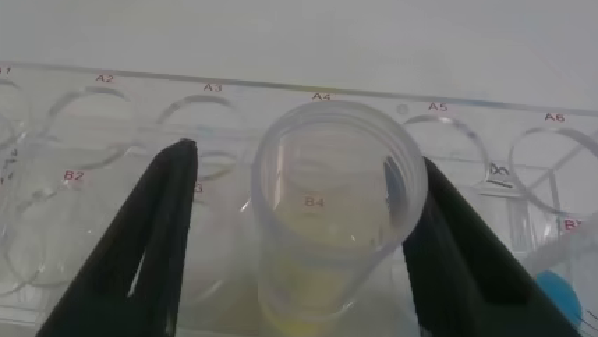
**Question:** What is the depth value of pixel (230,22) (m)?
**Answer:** 0.254

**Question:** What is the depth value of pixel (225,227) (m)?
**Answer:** 0.194

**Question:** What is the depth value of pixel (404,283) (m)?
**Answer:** 0.190

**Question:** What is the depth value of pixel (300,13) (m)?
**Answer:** 0.261

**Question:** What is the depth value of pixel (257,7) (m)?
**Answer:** 0.261

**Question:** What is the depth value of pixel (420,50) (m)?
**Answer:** 0.254

